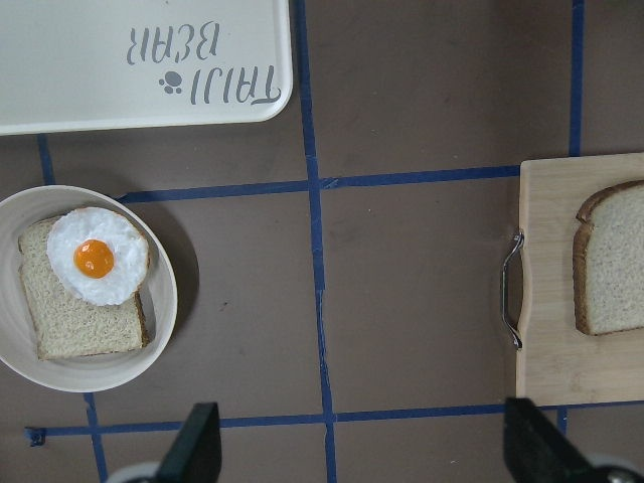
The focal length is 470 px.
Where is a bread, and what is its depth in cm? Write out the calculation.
Position in the image: (609, 236)
Endpoints: (608, 188), (608, 333)
Size in pixels = 333 − 188 = 145 px
Physical size ≈ 13.2 cm
Depth = focal length × physical size ÷ size in pixels = 470 × 13.2 ÷ 145 = 42.8 cm
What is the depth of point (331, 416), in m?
0.479
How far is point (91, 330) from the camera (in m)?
0.444
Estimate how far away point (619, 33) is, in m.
0.401
